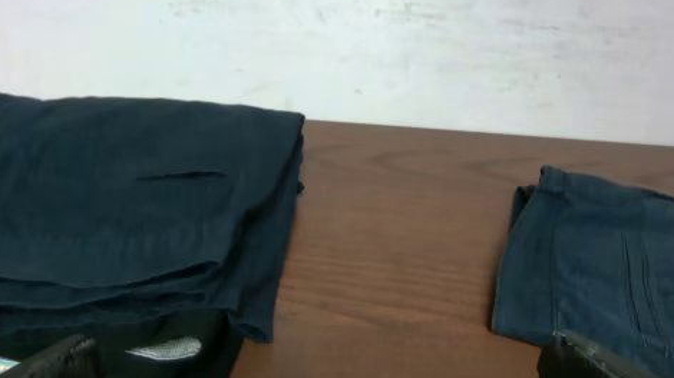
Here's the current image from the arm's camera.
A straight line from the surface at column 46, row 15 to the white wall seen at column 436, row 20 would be 0.457 metres long.
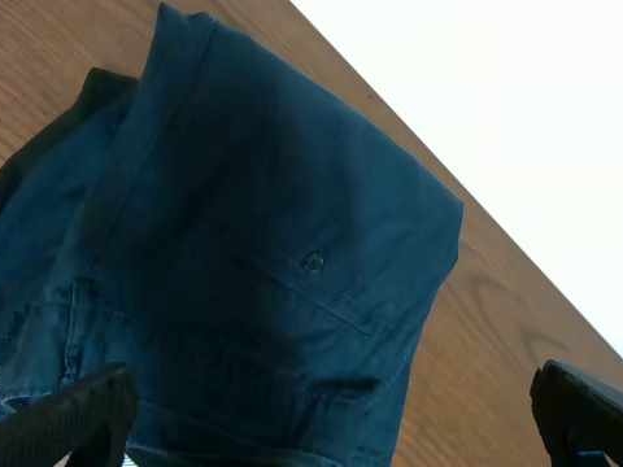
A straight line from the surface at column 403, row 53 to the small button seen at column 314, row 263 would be 0.284 metres long.
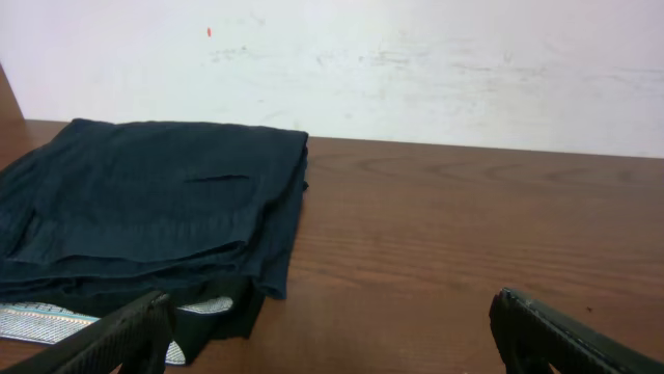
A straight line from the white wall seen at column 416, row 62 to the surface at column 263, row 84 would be 0.250 metres long.
